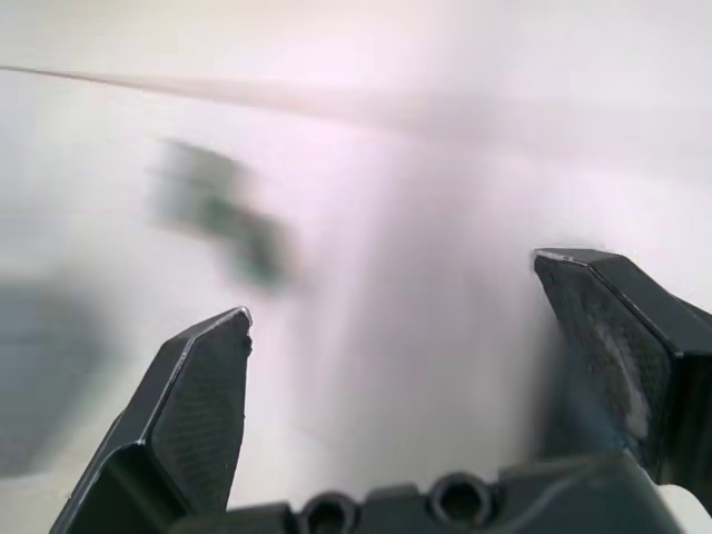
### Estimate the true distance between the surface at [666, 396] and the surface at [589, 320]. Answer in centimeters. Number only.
2.1

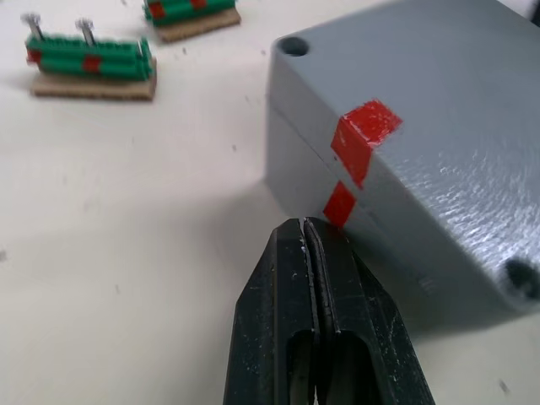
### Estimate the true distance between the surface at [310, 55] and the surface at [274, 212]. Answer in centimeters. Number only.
5.7

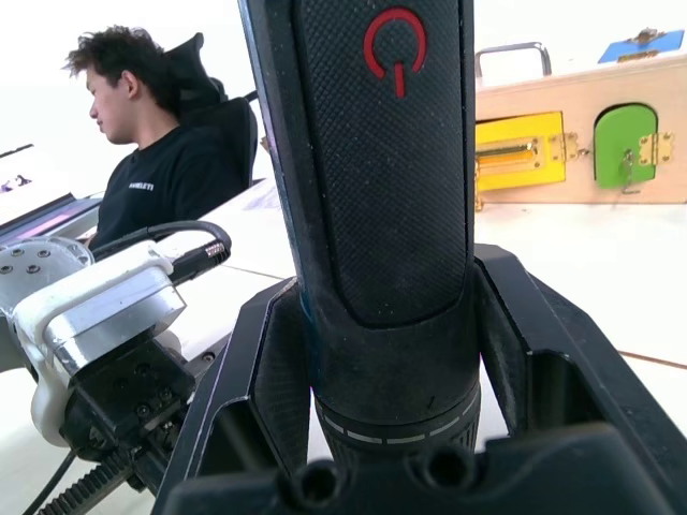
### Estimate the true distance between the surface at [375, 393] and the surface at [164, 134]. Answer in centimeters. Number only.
101.0

